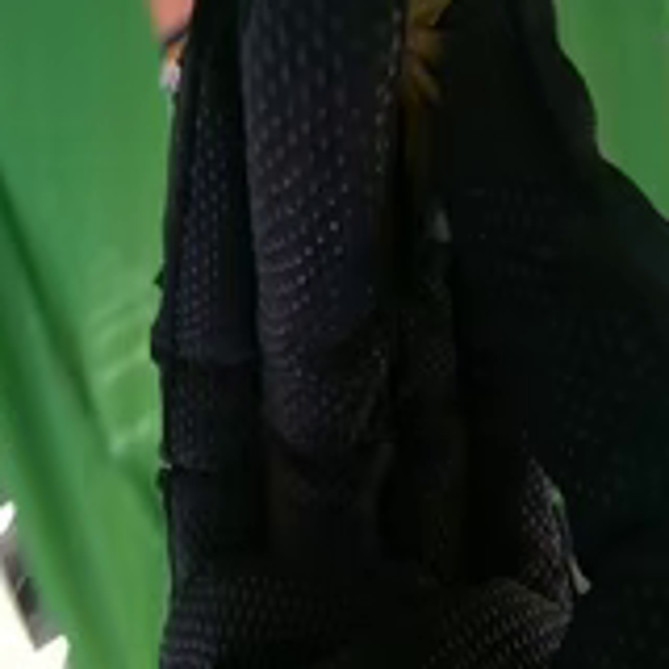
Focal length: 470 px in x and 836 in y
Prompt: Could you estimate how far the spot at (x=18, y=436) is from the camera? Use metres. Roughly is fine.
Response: 1.28 m from the camera.

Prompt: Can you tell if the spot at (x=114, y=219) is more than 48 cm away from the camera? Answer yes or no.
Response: Yes.

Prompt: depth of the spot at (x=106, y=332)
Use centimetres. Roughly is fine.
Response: Close to 123 cm.

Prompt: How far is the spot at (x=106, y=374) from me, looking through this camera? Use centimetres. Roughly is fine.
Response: It's about 126 cm away.

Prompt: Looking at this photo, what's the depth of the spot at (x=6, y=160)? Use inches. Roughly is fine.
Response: Estimated at 44 in.

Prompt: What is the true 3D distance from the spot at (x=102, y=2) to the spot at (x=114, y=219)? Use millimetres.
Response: About 282 mm, straight-line.

